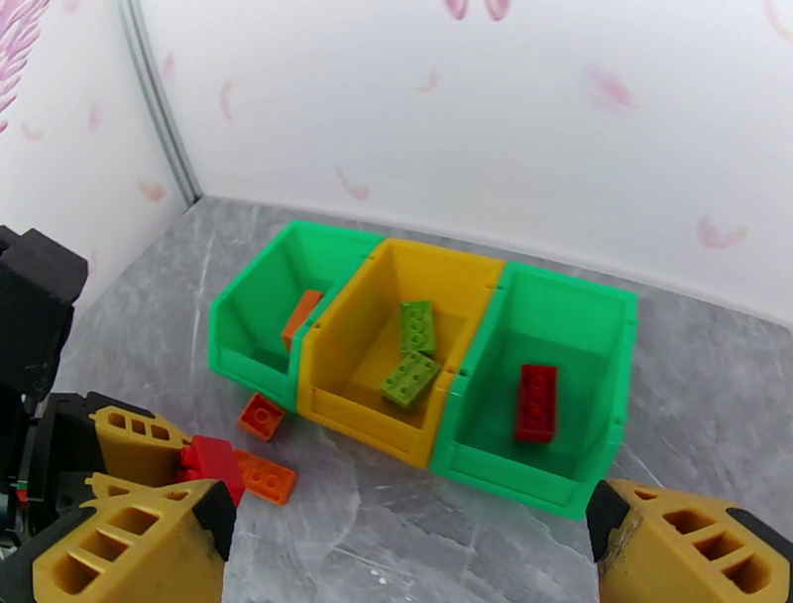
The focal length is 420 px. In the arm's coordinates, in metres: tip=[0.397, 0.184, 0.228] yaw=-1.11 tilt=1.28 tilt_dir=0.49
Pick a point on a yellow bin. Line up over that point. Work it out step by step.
Yellow bin: pixel (351, 346)
Spot straight below the gripper: (444, 591)
Gap right in the image ≈ -0.071 m
Gap up in the image ≈ 0.210 m
Image right, in the arm's axes = (cos(yaw), sin(yaw)) = (cos(-1.11), sin(-1.11)) = (0.445, -0.896)
Image up, in the arm's axes = (-sin(yaw), cos(yaw)) = (0.896, 0.445)
Move = gap right · image right + gap up · image up = -0.071 · (0.445, -0.896) + 0.210 · (0.896, 0.445) = (0.157, 0.157) m
Goal = tip + move = (0.397, 0.184) + (0.157, 0.157) = (0.554, 0.341) m
Distance to move = √(0.157² + 0.157²) = 0.222 m
Already lined up (within 0.02 m)? 0.222 ≥ 0.02, so no
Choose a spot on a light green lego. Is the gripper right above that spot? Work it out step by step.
Light green lego: pixel (416, 371)
Spot straight below the gripper: (444, 591)
Gap right in the image ≈ -0.013 m
Gap up in the image ≈ 0.184 m
Image right, in the arm's axes = (cos(yaw), sin(yaw)) = (cos(-1.11), sin(-1.11)) = (0.445, -0.896)
Image up, in the arm's axes = (-sin(yaw), cos(yaw)) = (0.896, 0.445)
Move = gap right · image right + gap up · image up = -0.013 · (0.445, -0.896) + 0.184 · (0.896, 0.445) = (0.159, 0.094) m
Goal = tip + move = (0.397, 0.184) + (0.159, 0.094) = (0.556, 0.278) m
Distance to move = √(0.159² + 0.094²) = 0.185 m
Lined up (within 0.02 m)? 0.185 ≥ 0.02, so no
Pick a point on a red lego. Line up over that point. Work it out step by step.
Red lego: pixel (535, 425)
Spot straight below the gripper: (444, 591)
Gap right in the image ≈ 0.078 m
Gap up in the image ≈ 0.120 m
Image right, in the arm's axes = (cos(yaw), sin(yaw)) = (cos(-1.11), sin(-1.11)) = (0.445, -0.896)
Image up, in the arm's axes = (-sin(yaw), cos(yaw)) = (0.896, 0.445)
Move = gap right · image right + gap up · image up = 0.078 · (0.445, -0.896) + 0.120 · (0.896, 0.445) = (0.142, -0.016) m
Goal = tip + move = (0.397, 0.184) + (0.142, -0.016) = (0.539, 0.168) m
Distance to move = √(0.142² + (-0.016)²) = 0.143 m
Already lined up (within 0.02 m)? 0.143 ≥ 0.02, so no
